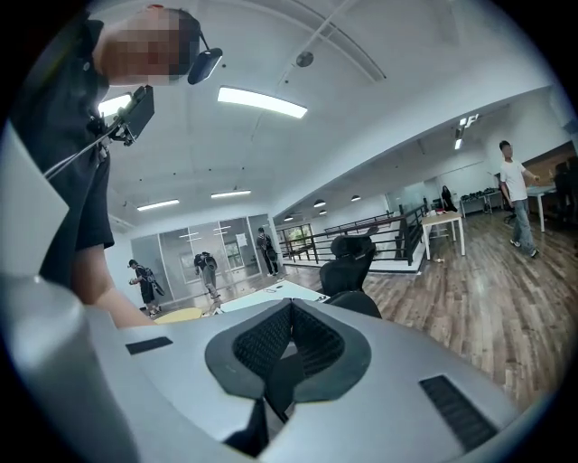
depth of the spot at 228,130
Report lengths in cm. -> 240 centimetres.
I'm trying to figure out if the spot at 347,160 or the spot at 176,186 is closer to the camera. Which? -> The spot at 347,160.
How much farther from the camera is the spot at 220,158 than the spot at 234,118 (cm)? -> 108 centimetres.
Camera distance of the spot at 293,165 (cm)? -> 402 centimetres.
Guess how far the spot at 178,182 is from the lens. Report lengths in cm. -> 335 centimetres.
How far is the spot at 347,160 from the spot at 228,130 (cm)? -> 264 centimetres.
